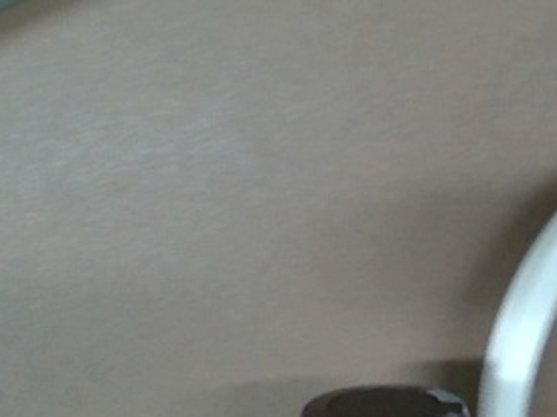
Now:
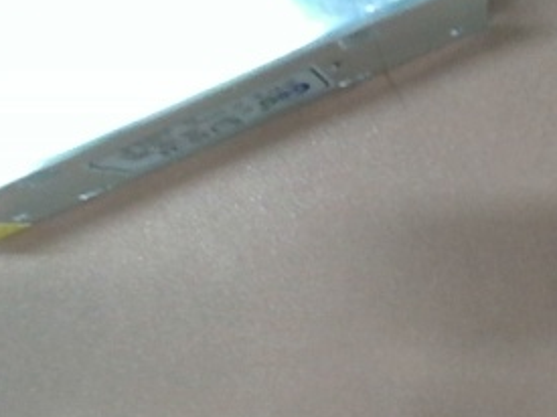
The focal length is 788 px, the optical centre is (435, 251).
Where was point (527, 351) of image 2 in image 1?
[253, 221]
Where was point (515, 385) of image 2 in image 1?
[243, 254]
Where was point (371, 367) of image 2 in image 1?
[109, 242]
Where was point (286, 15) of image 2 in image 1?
out of view
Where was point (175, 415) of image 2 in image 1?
out of view
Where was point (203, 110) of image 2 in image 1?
out of view
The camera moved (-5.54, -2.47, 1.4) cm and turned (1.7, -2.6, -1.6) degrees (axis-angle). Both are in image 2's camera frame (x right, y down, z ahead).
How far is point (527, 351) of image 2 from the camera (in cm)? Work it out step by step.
Same point in image 1: (253, 221)
Lens distortion: small
Without the rotation = (253, 221) rotated by (-1.7, 2.6, 1.6) degrees = (291, 240)
Disparity in x = 291 − 527 = -236 px
Pixels from centre = 291 − 435 = -144 px
Depth = (focal length × move right − pixels from centre × move ahead) ÷ disparity = (788 × (-5.54) − (-144) × 1.4) ÷ (-236) = (-4365.52 − (-201.6)) ÷ (-236) = -4163.92 ÷ (-236) = 17.6 cm
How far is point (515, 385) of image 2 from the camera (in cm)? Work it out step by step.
Same point in image 1: (243, 254)
Lens distortion: small
Without the rotation = (243, 254) rotated by (-1.7, 2.6, 1.6) degrees = (280, 272)
Disparity in x = 280 − 515 = -235 px
Pixels from centre = 280 − 435 = -155 px
Depth = (focal length × move right − pixels from centre × move ahead) ÷ disparity = (788 × (-5.54) − (-155) × 1.4) ÷ (-235) = (-4365.52 − (-217)) ÷ (-235) = -4148.52 ÷ (-235) = 17.7 cm
